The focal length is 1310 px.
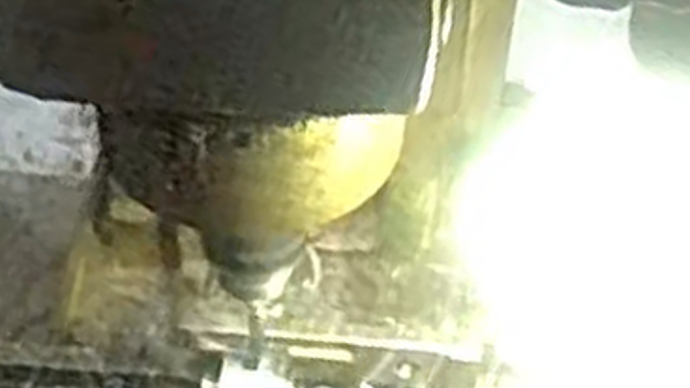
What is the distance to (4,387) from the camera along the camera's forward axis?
28.13 inches

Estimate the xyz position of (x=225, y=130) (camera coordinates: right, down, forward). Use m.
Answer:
(-0.036, -0.019, 0.399)

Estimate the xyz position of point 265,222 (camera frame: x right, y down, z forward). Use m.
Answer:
(-0.026, 0.009, 0.431)

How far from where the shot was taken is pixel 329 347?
0.591 meters

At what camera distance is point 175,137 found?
1.323 ft

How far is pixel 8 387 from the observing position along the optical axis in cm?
71.5

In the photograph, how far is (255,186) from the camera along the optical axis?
16.43 inches

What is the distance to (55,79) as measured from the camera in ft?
1.163

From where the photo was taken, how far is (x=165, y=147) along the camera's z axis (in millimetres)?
407

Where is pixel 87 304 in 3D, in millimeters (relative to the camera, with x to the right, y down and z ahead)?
(-213, 91, 1078)

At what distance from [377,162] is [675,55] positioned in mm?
122

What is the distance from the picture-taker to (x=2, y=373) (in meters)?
0.721

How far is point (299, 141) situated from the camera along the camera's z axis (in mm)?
407
